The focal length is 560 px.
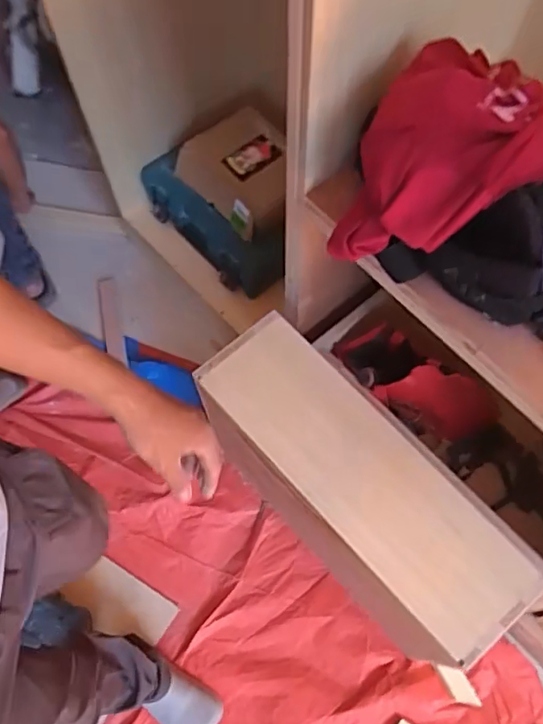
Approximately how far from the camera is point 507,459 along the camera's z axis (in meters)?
1.153

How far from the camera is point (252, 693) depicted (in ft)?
3.413

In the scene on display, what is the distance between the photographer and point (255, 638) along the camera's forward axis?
1.096 metres

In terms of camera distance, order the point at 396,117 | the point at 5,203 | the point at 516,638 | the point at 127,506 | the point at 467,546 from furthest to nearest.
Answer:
the point at 5,203 > the point at 127,506 > the point at 516,638 > the point at 467,546 > the point at 396,117

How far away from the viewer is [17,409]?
132.0 cm

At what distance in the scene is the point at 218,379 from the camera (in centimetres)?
96.7

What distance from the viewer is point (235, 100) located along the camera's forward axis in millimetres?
1346

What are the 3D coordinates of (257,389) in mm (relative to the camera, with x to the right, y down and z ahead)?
(-23, 53, 964)

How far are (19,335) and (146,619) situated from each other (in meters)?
0.874

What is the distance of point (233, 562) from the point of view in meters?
1.172

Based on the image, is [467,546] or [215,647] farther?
[215,647]

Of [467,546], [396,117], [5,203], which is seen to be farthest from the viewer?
[5,203]

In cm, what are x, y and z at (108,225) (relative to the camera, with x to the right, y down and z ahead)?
(-42.7, -34.3, 157.5)

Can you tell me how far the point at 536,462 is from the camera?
1136 mm

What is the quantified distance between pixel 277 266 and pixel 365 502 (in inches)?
23.73

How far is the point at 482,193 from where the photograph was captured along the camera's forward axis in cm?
60.5

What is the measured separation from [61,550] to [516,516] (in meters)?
0.862

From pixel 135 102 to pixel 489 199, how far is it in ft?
3.375

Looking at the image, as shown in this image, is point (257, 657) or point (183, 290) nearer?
point (257, 657)

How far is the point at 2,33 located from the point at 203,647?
165.5 centimetres

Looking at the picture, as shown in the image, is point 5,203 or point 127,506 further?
point 5,203

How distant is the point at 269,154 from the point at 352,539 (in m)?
0.867

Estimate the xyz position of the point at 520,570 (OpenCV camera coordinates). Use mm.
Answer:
(371, 312, 791)
